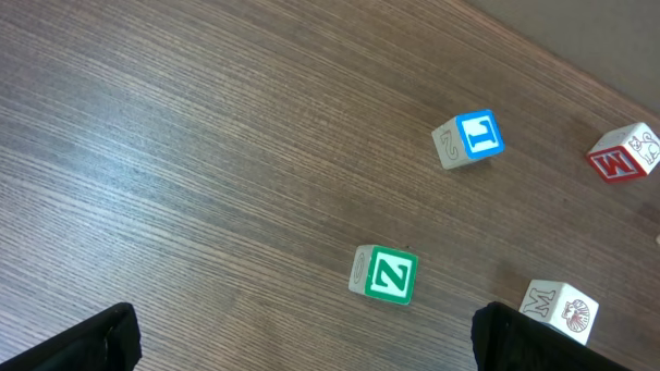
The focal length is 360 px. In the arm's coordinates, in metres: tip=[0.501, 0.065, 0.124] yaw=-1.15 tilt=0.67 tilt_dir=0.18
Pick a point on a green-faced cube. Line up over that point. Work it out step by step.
Green-faced cube: pixel (382, 275)
Where the gripper would land: (272, 289)
Offset right in the image ~ 0.062 m
Offset up in the image ~ 0.009 m
Image right, in the arm's axes = (cos(yaw), sin(yaw)) = (cos(-1.15), sin(-1.15)) = (0.408, -0.913)
Image up, in the arm's axes = (-sin(yaw), cos(yaw)) = (0.913, 0.408)
Move = offset right * image right + offset up * image up = 0.062 * (0.408, -0.913) + 0.009 * (0.913, 0.408) = (0.034, -0.053) m
Goal = tip + move = (0.501, 0.065) + (0.034, -0.053) = (0.535, 0.012) m
Distance to move = sqrt(0.034**2 + (-0.053)**2) = 0.063 m
Lined up already (within 0.02 m)? 0.063 >= 0.02, so no
